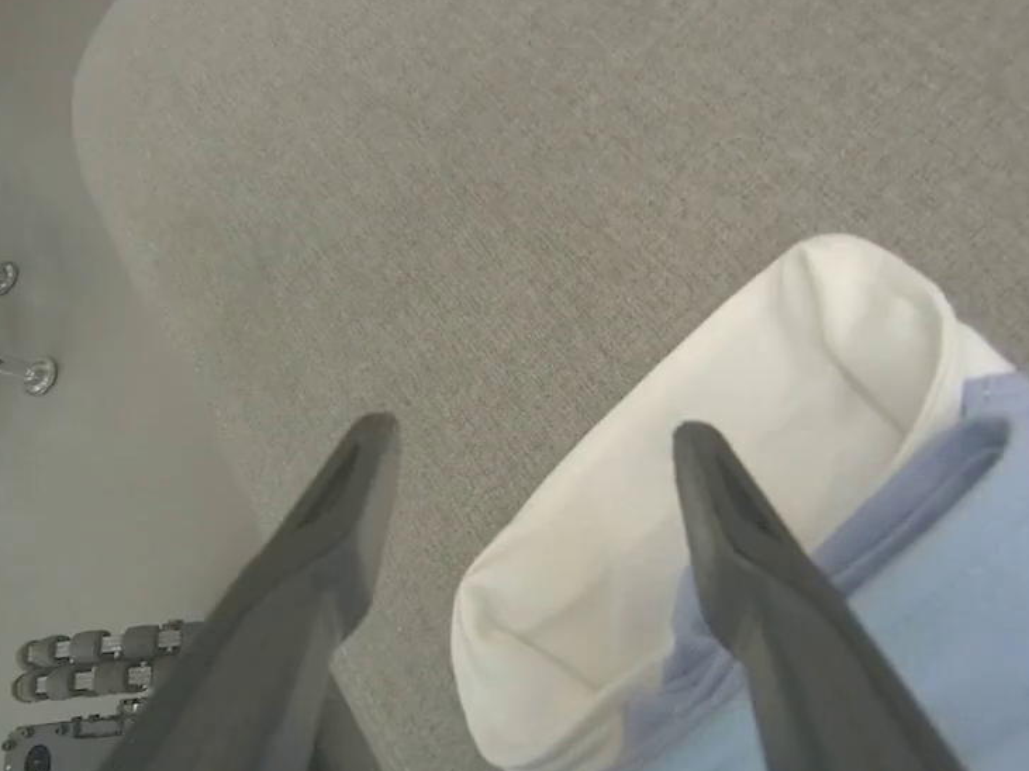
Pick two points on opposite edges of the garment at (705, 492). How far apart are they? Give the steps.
Physical size: about 16.1 cm
Endpoints: (471, 727), (923, 276)
Apparent size = sqrt((923 - 471)^2 + (727 - 276)^2) = 639 px
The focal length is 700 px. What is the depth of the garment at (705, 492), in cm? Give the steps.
Depth = focal length * physical size / apparent size = 700 * 16.1 / 639 = 17.6 cm
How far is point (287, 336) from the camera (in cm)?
26.8
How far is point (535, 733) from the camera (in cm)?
18.3
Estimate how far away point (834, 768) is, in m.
0.060
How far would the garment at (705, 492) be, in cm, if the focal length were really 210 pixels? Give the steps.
Depth = focal length * physical size / apparent size = 210 * 16.1 / 639 = 5.3 cm
